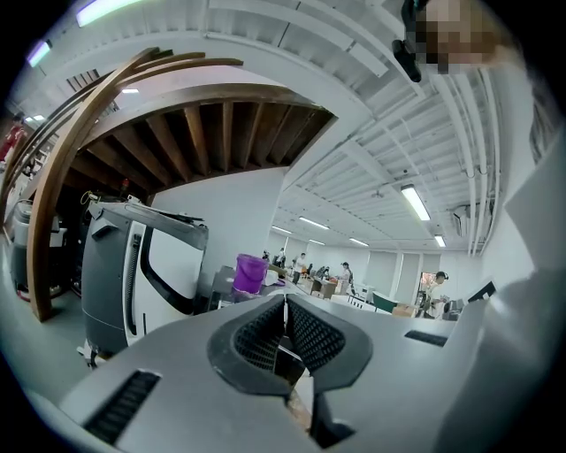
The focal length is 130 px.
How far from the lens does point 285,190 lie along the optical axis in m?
2.90

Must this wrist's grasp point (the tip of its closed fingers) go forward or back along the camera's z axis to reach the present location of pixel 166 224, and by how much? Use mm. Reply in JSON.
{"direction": "forward", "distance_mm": 428}

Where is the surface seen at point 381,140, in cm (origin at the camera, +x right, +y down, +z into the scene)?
(122.1, -109.6, 123.1)

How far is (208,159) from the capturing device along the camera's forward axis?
147.0 cm

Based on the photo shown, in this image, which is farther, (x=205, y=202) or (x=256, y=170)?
(x=256, y=170)

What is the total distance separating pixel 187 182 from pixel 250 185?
913mm

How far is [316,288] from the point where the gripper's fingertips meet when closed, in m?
5.46

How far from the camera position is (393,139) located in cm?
95.7

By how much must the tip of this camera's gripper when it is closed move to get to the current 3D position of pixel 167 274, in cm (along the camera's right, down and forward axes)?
(-56.0, 16.6, 40.2)

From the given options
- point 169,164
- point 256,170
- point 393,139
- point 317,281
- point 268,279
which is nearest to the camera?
point 268,279

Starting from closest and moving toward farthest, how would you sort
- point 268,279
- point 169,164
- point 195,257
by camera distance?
1. point 195,257
2. point 268,279
3. point 169,164

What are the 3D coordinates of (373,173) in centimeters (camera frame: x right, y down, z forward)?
(128.8, -78.2, 158.3)

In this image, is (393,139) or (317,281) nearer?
(393,139)

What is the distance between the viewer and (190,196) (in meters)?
1.62

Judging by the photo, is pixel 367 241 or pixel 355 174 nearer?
pixel 355 174

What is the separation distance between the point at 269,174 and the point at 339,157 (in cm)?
112.1

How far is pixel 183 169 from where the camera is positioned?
4.384ft

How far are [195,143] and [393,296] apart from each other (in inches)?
268.58

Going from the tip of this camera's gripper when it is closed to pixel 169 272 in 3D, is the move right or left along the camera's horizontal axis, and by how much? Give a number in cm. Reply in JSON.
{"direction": "left", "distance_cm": 55.3}

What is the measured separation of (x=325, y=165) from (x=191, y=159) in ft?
6.43

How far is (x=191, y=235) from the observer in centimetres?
62.7

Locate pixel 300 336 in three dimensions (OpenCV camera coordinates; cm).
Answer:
(1.3, 7.5, 7.8)

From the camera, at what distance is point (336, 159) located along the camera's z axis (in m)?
1.84

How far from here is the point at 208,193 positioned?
5.632ft

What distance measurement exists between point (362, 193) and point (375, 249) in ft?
13.14

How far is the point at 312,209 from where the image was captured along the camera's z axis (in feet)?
12.81

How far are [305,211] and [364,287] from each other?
13.636ft
